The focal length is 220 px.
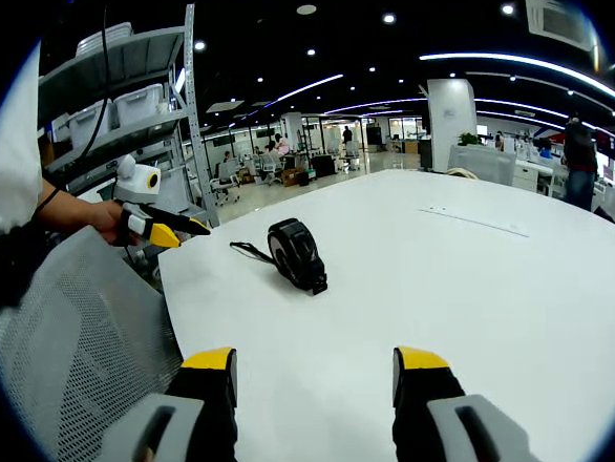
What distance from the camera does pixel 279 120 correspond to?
222.03 inches

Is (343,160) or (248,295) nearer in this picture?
(248,295)

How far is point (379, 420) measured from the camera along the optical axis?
0.388 feet

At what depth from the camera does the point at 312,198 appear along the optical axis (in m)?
0.749

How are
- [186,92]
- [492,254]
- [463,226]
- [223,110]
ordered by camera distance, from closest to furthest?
[492,254] → [463,226] → [186,92] → [223,110]

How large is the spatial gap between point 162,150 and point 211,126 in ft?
13.744

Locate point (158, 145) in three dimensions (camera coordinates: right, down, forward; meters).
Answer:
(-1.513, -0.897, 1.777)

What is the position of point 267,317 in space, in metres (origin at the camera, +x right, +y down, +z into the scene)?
(-0.051, 0.106, 0.257)

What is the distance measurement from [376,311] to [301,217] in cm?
38.4

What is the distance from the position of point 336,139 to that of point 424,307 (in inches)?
229.81

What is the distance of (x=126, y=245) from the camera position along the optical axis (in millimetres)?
301

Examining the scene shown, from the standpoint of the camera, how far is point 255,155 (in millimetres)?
5402

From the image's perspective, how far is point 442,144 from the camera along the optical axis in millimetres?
4145

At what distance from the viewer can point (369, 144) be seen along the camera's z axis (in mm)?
5404

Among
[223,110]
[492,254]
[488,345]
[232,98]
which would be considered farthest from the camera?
[223,110]

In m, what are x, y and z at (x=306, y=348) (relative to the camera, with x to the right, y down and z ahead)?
(-0.001, 0.120, 0.205)

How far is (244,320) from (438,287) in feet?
0.842

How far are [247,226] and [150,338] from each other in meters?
0.420

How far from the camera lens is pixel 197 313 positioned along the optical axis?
10.94 inches

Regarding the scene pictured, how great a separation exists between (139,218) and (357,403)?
1.113 feet

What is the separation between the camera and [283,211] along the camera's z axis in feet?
2.186

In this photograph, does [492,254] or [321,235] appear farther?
[321,235]

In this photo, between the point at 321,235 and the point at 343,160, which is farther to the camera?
the point at 343,160
